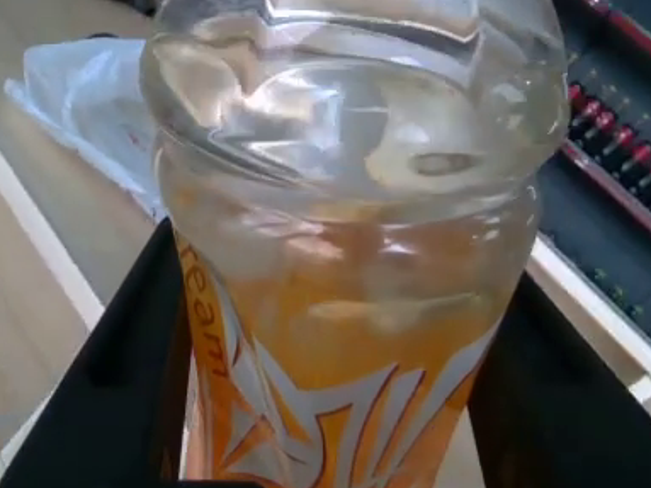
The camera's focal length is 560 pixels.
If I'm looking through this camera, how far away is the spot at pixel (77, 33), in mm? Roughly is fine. 638
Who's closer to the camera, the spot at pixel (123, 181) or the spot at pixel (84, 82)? spot at pixel (123, 181)
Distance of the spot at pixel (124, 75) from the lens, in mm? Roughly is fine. 530
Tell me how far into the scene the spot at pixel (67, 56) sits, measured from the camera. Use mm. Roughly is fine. 454
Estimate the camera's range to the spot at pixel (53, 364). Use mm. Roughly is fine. 1125
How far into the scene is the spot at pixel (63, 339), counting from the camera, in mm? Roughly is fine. 1113
